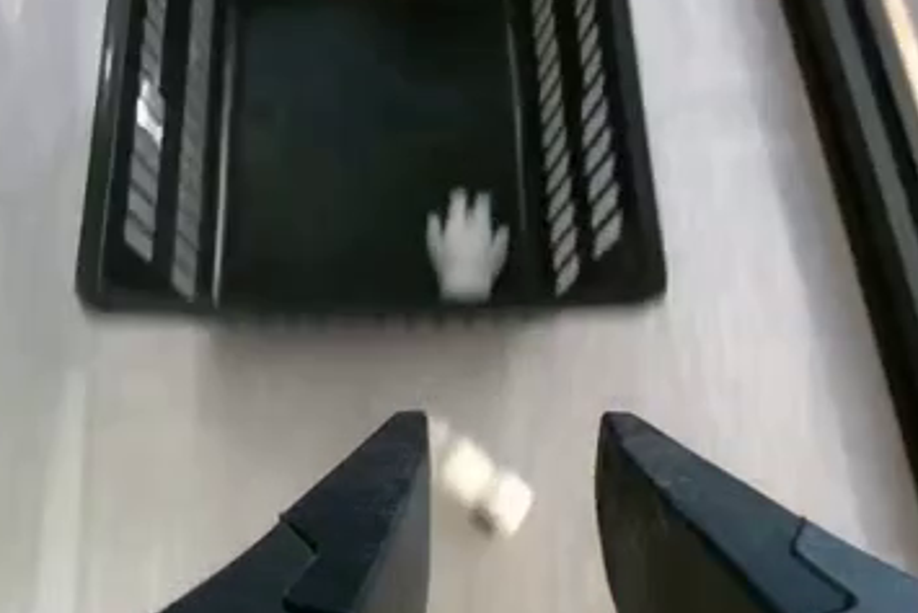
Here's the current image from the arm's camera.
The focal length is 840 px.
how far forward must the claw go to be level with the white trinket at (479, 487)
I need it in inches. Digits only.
3.1
